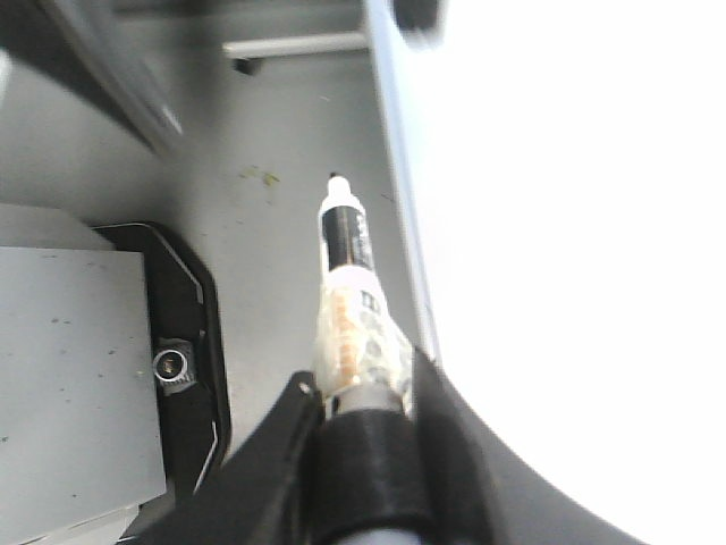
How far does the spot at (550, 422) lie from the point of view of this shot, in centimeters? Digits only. 37.6
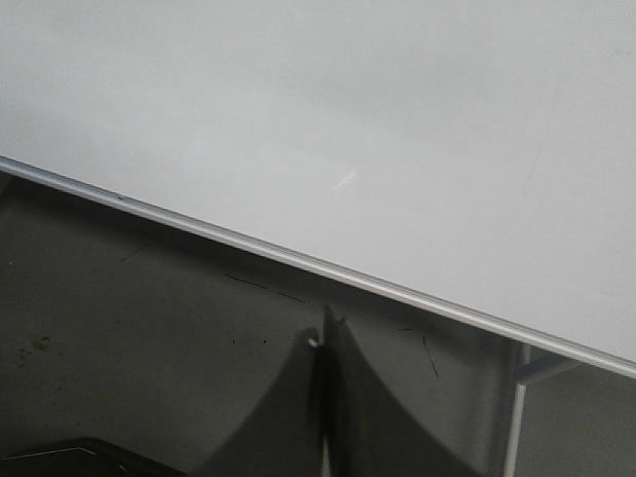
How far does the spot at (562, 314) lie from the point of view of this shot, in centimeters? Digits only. 44.6
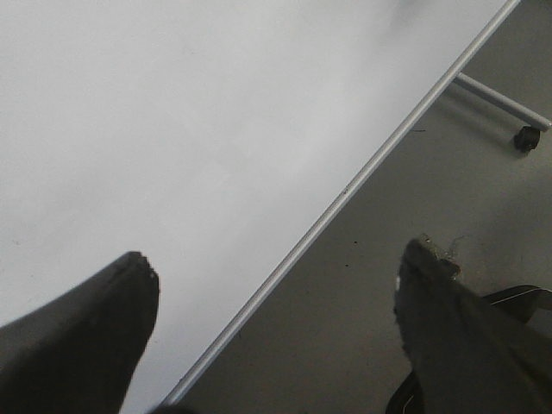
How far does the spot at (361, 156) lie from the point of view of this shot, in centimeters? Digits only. 48.3
